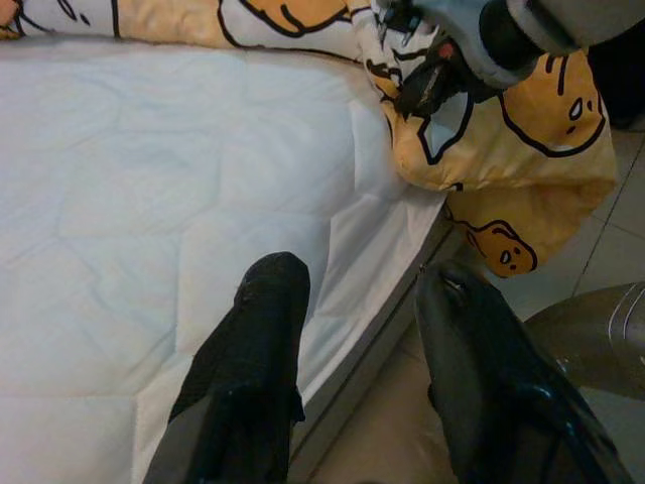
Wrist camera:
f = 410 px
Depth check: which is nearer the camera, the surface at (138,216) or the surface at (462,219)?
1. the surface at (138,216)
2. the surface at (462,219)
1
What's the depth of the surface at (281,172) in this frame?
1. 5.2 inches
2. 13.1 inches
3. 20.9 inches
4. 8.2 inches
2
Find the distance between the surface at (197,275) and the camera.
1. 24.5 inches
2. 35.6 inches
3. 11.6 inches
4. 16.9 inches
3
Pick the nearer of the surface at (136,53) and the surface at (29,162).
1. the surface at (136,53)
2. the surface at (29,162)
2
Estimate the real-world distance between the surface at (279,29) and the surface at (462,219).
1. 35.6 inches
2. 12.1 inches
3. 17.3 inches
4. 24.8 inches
2
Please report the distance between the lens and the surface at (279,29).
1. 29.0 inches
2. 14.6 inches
2
